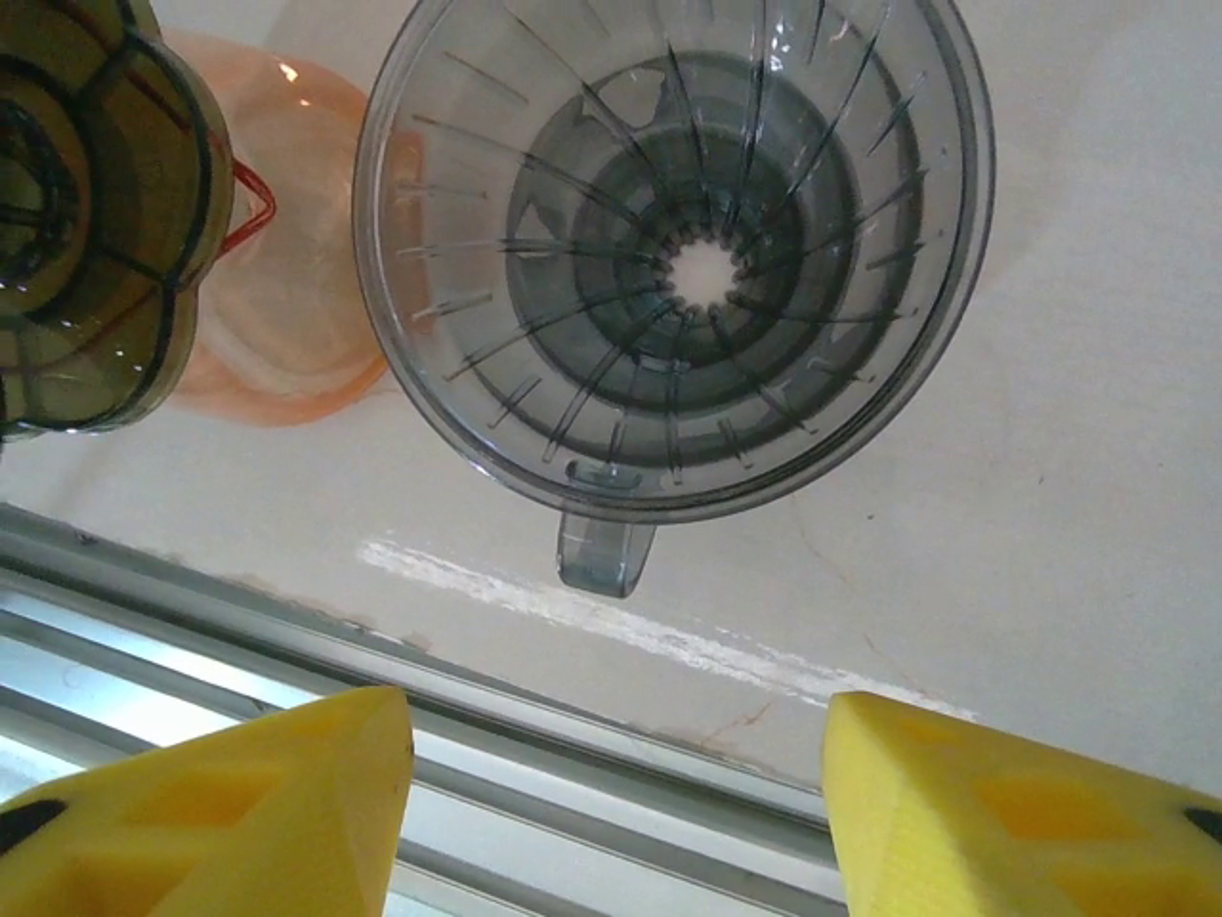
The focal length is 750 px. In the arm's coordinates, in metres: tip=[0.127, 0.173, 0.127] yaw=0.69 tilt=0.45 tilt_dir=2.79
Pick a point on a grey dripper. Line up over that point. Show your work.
Grey dripper: at (671, 249)
Spot straight below the gripper: (717, 547)
Error right in the picture: about -0.013 m
Error up in the picture: about 0.080 m
Picture right, in the arm's axes = (cos(yaw), sin(yaw)) = (cos(0.69), sin(0.69)) = (0.771, 0.637)
Picture up, in the arm's axes = (-sin(yaw), cos(yaw)) = (-0.637, 0.771)
Move = error right * picture right + error up * picture up = -0.013 * (0.771, 0.637) + 0.080 * (-0.637, 0.771) = (-0.061, 0.053) m
Target = tip + move = (0.127, 0.173) + (-0.061, 0.053) = (0.066, 0.226) m
Length of the move = sqrt((-0.061)^2 + 0.053^2) = 0.081 m
Already lined up (within 0.02 m)? 0.081 >= 0.02, so no
